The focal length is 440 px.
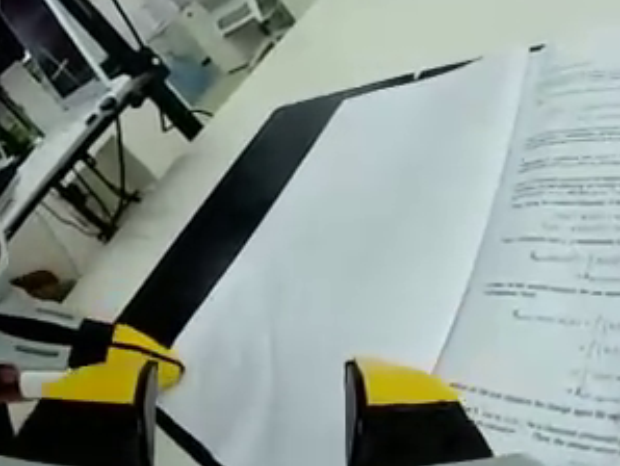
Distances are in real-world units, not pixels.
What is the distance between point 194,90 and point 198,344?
148.11 inches

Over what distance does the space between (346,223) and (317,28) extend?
0.460m

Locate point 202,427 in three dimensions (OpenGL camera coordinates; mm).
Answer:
(-53, -106, -216)

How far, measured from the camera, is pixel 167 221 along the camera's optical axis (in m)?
0.442

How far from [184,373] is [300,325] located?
3.38 inches

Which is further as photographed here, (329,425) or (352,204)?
(352,204)

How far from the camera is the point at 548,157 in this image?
196 mm

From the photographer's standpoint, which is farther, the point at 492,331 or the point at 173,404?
the point at 173,404

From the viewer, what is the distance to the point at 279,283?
0.267 metres

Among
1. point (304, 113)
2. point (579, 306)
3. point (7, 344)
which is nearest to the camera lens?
point (579, 306)

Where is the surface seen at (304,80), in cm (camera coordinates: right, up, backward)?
(-0.3, 17.6, -48.9)

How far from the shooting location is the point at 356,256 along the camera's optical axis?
241 mm

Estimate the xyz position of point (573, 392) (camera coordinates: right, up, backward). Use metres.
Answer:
(0.091, -0.056, -0.124)

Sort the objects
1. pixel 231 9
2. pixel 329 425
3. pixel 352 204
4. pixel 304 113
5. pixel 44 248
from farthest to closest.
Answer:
1. pixel 231 9
2. pixel 44 248
3. pixel 304 113
4. pixel 352 204
5. pixel 329 425

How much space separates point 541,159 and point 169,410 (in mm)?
247

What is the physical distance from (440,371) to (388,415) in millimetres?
85

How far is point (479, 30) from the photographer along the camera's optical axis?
0.329 m

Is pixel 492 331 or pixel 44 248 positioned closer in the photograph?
pixel 492 331

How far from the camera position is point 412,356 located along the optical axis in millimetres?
176

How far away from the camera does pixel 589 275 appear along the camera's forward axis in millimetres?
147

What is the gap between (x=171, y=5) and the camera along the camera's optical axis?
3232 millimetres

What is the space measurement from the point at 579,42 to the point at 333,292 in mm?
221

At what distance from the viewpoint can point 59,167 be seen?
0.417 meters
